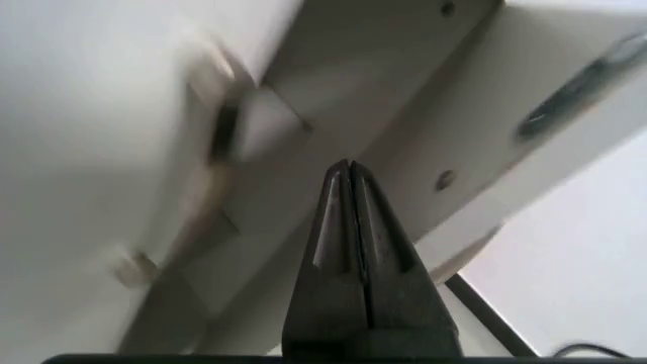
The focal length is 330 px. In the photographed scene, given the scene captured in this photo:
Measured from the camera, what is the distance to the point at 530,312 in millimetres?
859

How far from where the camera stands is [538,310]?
0.856 metres
